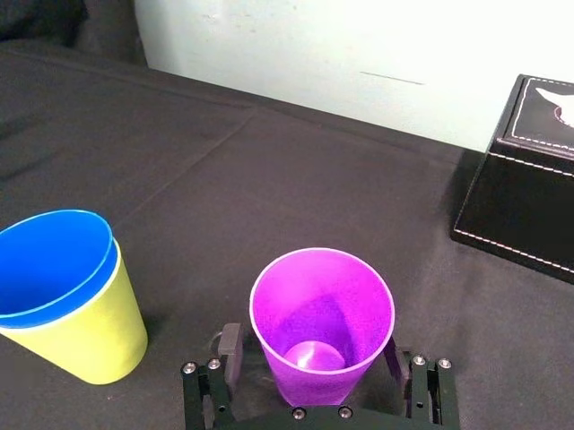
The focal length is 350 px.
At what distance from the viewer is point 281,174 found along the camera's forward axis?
1.198ft

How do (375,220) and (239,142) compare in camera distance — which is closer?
(375,220)

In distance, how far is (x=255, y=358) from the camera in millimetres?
224

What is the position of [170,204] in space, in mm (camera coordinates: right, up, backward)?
(-113, 15, -333)

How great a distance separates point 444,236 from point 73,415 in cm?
29.1

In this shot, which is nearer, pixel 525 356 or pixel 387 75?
pixel 525 356

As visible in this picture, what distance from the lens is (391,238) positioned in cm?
29.9

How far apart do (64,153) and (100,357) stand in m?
0.299

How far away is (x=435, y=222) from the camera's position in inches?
12.31

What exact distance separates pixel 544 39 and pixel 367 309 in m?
0.557

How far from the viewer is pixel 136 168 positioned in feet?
1.226

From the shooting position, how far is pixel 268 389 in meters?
0.209

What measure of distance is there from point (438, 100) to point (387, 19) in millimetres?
167

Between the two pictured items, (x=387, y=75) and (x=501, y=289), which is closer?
(x=501, y=289)

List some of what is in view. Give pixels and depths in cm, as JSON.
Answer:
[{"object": "blue cup", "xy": [53, 264], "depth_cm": 19.6}, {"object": "purple cup", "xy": [321, 313], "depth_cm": 21.2}]

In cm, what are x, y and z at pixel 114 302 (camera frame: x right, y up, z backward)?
(-8.7, -4.0, -17.3)

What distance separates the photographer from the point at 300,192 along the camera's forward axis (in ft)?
1.130

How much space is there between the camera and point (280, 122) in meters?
0.441
